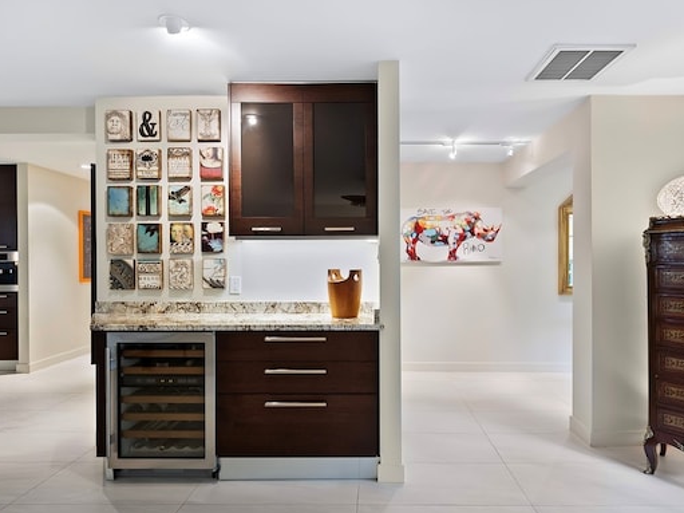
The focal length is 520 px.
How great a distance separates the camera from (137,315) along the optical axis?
362 centimetres

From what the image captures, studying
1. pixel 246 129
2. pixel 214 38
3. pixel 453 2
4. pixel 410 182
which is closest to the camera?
pixel 453 2

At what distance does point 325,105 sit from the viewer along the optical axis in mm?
3343

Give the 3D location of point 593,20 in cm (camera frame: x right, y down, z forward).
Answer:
(122, -114, 246)

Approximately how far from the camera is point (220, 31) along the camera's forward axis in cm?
268

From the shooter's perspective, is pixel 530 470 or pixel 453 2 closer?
pixel 453 2

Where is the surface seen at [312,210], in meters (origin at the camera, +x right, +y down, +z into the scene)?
(-0.18, -0.29, 3.33)

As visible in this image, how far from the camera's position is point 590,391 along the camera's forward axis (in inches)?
141

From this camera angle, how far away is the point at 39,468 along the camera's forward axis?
3.35 m

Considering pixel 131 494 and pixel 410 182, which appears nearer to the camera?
pixel 131 494

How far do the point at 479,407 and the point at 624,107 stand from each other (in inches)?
106

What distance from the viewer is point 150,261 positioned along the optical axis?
3.64 m

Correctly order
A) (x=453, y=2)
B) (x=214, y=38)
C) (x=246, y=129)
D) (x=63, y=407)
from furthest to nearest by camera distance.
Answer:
(x=63, y=407)
(x=246, y=129)
(x=214, y=38)
(x=453, y=2)

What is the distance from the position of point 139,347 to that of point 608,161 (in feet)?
10.9

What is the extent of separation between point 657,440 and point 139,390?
3143 millimetres

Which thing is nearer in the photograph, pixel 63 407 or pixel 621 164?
pixel 621 164

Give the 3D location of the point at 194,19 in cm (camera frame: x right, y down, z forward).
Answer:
(-70, -114, 255)

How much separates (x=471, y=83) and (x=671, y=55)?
114cm

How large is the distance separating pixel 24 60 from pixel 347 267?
7.42 feet

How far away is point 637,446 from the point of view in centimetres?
350

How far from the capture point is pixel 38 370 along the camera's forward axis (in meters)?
6.35

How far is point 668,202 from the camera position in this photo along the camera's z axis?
3252 millimetres

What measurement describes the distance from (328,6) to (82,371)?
5468mm
